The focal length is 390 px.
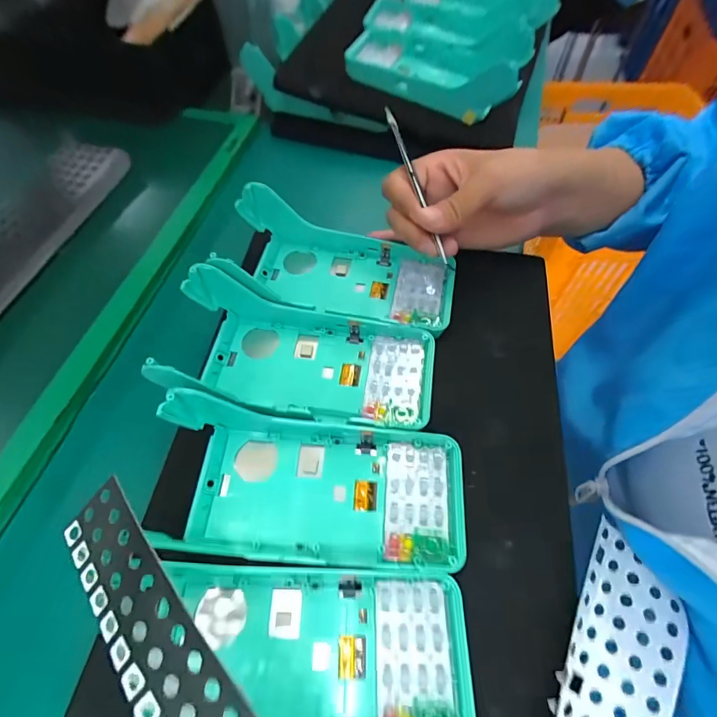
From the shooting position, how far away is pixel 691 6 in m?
1.214

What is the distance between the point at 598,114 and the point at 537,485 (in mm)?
1523

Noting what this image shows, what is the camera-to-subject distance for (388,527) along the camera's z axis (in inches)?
8.75

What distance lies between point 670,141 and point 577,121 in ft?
4.091

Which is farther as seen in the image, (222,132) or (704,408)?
(222,132)

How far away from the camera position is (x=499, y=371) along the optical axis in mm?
276

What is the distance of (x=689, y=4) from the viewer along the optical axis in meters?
1.211

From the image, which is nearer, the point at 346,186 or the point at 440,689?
the point at 440,689

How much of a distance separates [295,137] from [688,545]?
0.492 metres

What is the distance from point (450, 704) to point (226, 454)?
172 mm

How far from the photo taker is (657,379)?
219 mm

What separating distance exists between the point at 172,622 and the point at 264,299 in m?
0.190

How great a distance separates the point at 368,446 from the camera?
0.247 m

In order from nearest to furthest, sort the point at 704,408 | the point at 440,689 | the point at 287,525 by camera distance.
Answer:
the point at 704,408 < the point at 440,689 < the point at 287,525

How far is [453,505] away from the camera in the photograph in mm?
225

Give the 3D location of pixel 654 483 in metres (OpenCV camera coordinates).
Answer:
(0.163, 0.069, 0.217)

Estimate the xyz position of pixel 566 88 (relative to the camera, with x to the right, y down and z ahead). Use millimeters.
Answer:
(611, -792, 1156)

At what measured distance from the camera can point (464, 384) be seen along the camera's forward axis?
0.277 meters

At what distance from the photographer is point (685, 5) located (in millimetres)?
1212

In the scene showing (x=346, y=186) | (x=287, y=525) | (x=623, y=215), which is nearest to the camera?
(x=287, y=525)

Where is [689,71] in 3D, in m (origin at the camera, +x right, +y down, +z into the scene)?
(0.999, -0.866, 1.189)

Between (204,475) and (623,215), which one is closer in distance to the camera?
(204,475)

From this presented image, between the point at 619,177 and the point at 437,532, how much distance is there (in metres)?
0.280
